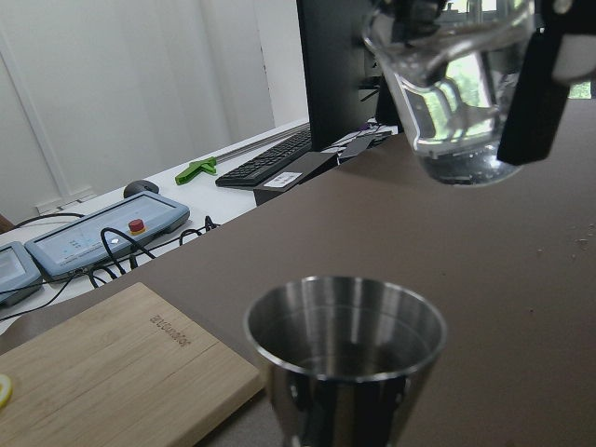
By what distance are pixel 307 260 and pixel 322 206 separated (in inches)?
6.25

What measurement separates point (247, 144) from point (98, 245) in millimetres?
694

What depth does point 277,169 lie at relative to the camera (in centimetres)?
112.1

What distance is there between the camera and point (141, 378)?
14.98 inches

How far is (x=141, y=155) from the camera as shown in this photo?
2.556 metres

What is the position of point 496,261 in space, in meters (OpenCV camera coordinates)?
(0.222, 0.039, 0.484)

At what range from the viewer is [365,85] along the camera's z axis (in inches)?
37.42

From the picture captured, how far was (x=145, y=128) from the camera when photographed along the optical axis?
2.540 metres

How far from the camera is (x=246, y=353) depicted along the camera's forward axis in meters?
0.412

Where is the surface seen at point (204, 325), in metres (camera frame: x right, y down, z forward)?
(-0.100, 0.105, 0.459)

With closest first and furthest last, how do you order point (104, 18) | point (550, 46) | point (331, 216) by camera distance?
1. point (550, 46)
2. point (331, 216)
3. point (104, 18)

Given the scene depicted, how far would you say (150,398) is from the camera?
35.8 centimetres

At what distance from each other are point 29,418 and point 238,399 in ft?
0.577

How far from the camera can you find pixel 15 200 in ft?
7.102

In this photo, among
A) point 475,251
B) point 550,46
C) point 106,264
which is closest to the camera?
point 550,46

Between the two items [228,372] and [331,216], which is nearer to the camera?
[228,372]

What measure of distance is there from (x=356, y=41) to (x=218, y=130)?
1.745 metres

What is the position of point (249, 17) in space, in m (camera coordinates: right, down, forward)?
(-0.240, -1.015, 2.103)

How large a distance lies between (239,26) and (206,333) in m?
2.070

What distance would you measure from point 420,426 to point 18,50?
95.32 inches

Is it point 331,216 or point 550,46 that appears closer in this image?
point 550,46

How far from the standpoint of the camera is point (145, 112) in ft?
8.264

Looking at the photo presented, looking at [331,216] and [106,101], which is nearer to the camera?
[331,216]
